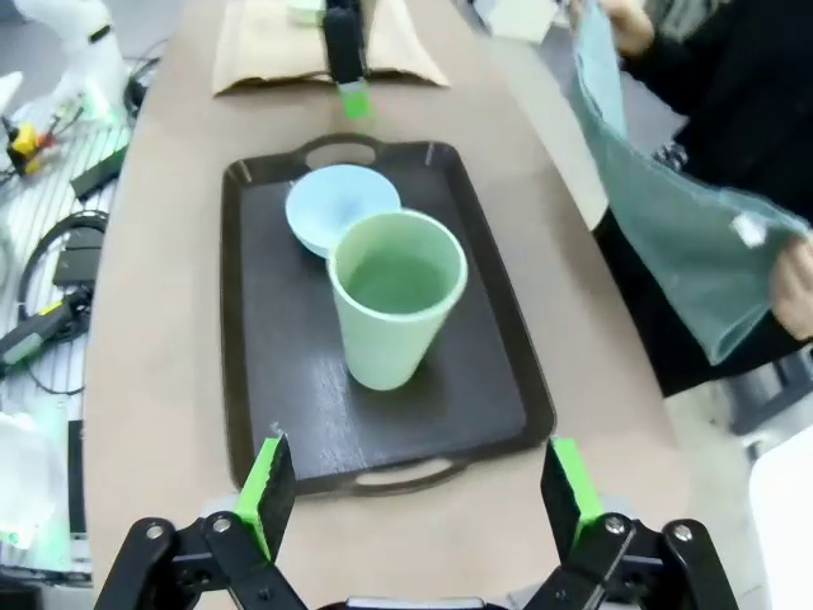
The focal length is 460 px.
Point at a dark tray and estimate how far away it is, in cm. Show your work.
Position in the image: (475, 403)
Endpoints: (223, 326), (515, 299)
Apparent size = √((515 - 223)² + (326 - 299)²) = 293 px
Actual size ≈ 28.7 cm
Depth = focal length · actual size / apparent size = 460 · 28.7 / 293 = 45.1 cm
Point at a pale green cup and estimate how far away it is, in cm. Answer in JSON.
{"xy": [396, 267], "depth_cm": 35.9}
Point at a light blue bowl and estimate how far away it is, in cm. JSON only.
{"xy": [334, 196], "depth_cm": 45.2}
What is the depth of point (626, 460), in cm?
41.0
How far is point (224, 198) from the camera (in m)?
0.474
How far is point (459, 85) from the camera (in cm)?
67.1
